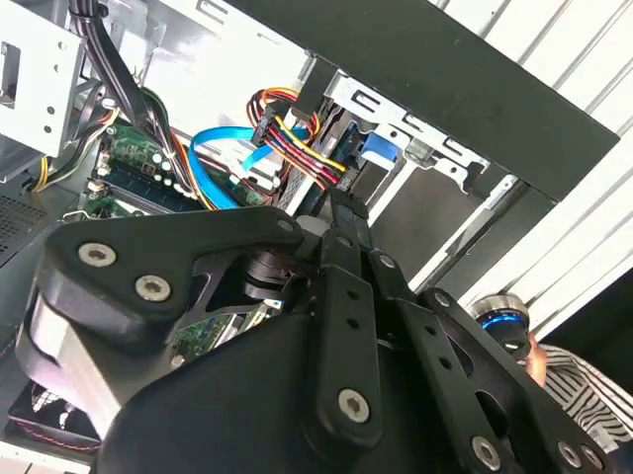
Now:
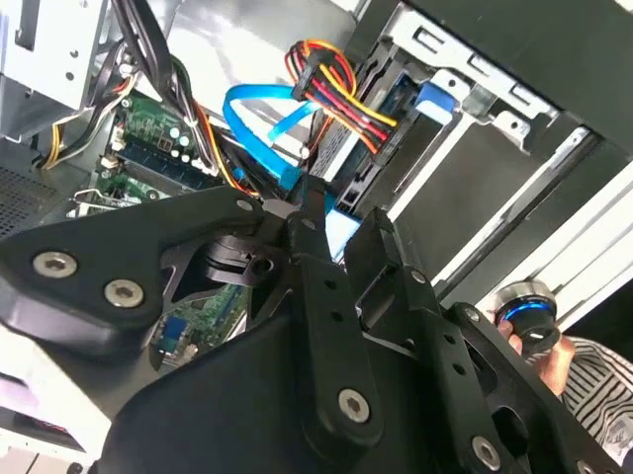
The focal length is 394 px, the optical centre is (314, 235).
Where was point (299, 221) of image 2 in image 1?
moved
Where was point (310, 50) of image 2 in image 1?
[266, 102]
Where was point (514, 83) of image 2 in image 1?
[446, 137]
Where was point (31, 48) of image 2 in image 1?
[12, 107]
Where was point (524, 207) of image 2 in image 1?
[466, 243]
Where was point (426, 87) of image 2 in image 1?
[371, 136]
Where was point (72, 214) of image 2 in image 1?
hidden
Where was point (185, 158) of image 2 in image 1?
[167, 182]
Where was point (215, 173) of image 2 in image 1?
[195, 197]
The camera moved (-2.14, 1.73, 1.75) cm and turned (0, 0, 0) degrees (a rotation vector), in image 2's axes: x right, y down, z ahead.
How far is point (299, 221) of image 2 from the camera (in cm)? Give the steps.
In image 1: it moved, so can't triangulate
Estimated depth ≈ 11.5 cm
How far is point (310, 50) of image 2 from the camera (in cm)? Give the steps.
In image 1: (266, 102)
Lens distortion: small
Corrected for the turn = (266, 102) rotated by (0, 0, 0) degrees = (266, 102)
Parallax in y = 102 - 50 = 52 px
Pixels from centre = 102 - 235 = -133 px
Depth = (focal length × move down - pixels from centre × move ahead) / parallax = (394 × 1.73 - (-133) × 1.75) / 52 = (681.62 - (-232.75)) / 52 = 914.37 / 52 = 17.6 cm
